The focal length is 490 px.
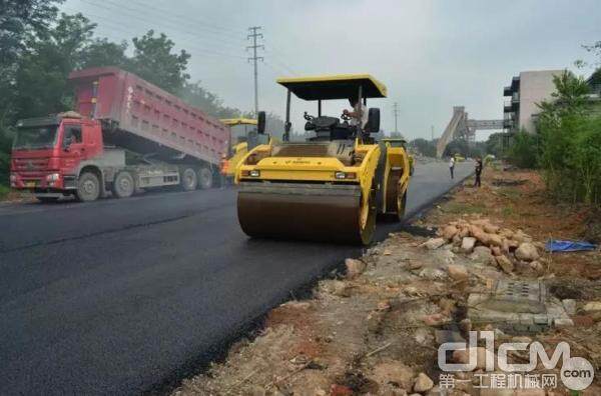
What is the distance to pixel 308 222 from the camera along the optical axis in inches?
248

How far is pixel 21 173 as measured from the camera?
13.4 m

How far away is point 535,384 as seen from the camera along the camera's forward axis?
281 cm

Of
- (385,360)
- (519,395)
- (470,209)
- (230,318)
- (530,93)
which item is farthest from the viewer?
(530,93)

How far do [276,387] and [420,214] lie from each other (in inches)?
312

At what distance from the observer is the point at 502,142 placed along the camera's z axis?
57.5 metres

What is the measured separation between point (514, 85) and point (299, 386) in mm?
68187

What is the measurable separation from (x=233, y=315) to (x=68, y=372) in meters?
1.34

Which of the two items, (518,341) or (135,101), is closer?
(518,341)

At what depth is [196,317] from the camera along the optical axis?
3.99 meters

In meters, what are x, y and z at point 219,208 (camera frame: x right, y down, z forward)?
(-1.82, 0.24, 11.16)

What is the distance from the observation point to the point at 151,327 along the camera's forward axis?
377 cm

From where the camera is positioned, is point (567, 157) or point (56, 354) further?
point (567, 157)

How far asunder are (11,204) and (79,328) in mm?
11671

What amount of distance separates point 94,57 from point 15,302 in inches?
926

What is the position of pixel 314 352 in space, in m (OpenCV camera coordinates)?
(0.09, 1.06, 3.40)

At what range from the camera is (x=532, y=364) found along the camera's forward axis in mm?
3061

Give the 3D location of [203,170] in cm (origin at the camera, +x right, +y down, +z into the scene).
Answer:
(-362, -103, 1853)

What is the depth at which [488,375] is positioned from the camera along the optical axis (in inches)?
115

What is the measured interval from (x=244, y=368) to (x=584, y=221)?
7239 mm

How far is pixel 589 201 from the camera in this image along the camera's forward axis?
9453 mm

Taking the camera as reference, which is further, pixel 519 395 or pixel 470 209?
pixel 470 209

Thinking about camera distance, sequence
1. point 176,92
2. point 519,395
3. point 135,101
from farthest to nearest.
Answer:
1. point 176,92
2. point 135,101
3. point 519,395
